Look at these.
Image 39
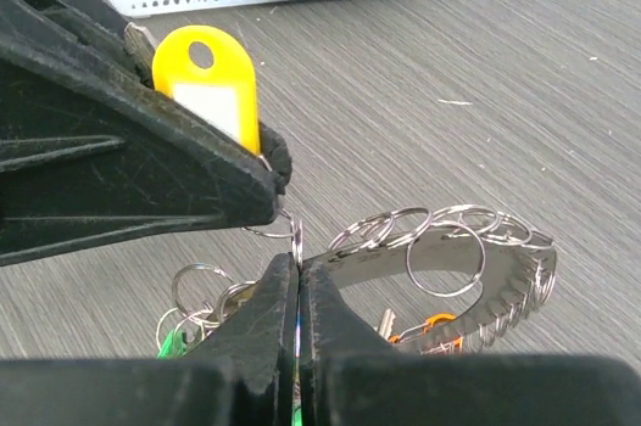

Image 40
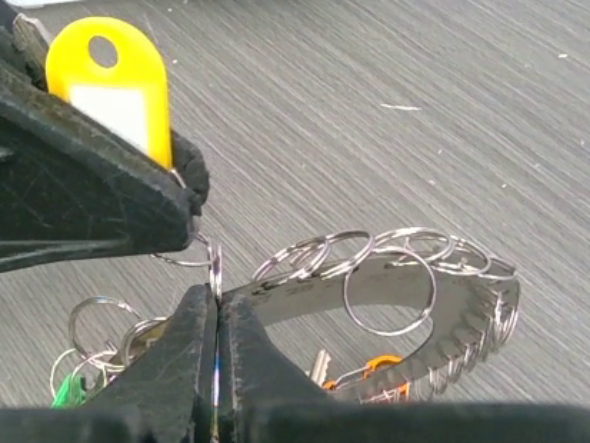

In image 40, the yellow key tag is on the left.
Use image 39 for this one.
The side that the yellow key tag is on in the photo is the left.
